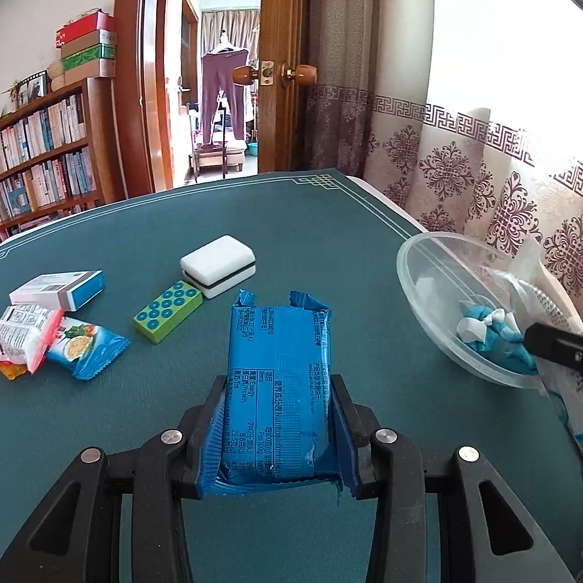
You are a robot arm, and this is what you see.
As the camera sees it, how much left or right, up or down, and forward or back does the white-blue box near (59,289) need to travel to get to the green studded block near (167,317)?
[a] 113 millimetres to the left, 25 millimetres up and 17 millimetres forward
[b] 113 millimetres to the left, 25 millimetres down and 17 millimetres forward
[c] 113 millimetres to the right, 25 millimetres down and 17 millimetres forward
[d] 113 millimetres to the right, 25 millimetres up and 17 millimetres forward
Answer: c
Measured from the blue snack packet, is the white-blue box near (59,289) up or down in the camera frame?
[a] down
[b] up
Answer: b
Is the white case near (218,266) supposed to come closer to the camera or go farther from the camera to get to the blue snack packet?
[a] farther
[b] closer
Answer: b
